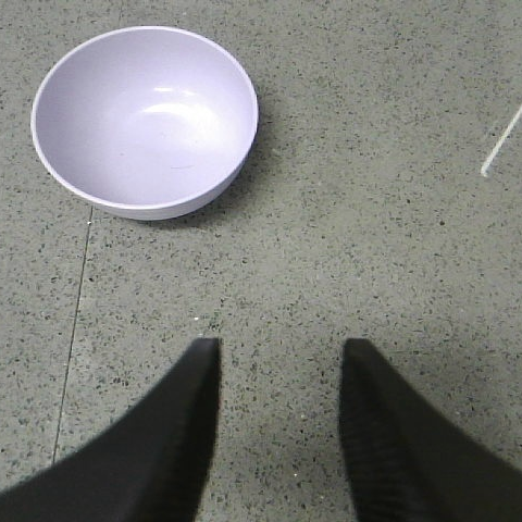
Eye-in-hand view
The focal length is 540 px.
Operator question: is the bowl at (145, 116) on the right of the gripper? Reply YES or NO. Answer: NO.
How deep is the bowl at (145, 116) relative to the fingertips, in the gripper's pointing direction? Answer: 11.1 inches along the approach axis.
